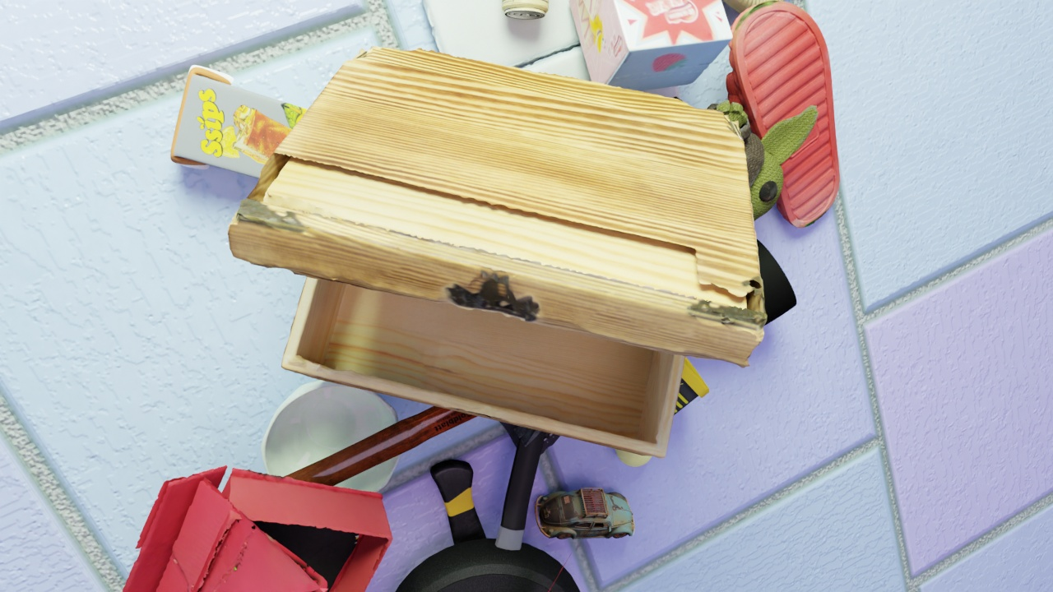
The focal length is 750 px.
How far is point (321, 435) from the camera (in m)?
0.63
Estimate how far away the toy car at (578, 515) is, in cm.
77.2
